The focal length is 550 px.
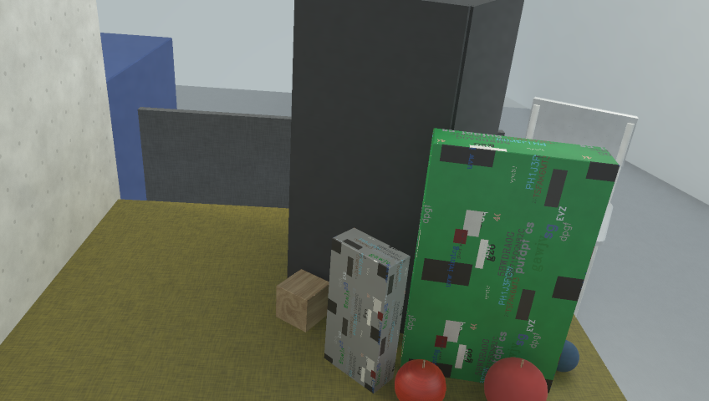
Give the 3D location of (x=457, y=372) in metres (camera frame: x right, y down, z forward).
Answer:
(0.134, 0.222, 0.713)

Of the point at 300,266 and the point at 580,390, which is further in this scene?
the point at 300,266

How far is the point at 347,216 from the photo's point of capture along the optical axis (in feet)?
2.490

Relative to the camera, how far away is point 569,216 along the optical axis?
0.601 m

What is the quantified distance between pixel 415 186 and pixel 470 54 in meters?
0.172

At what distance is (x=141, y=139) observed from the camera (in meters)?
1.269

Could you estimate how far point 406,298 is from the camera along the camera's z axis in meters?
0.766

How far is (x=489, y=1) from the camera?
65.8 cm

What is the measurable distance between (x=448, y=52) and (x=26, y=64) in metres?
0.557

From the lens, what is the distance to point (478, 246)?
0.631m

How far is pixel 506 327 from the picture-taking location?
2.211 ft

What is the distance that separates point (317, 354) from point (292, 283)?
0.352 feet

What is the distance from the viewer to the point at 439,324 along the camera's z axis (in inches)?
26.97

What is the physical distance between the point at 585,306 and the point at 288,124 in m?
1.831

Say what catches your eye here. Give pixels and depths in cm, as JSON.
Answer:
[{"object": "box", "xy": [502, 250], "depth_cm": 62.9}, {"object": "cube", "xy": [302, 300], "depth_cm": 76.0}]

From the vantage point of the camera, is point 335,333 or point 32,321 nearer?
point 335,333

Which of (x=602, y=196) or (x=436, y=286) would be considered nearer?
(x=602, y=196)

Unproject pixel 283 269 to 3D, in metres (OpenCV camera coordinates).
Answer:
(-0.119, 0.115, 0.917)
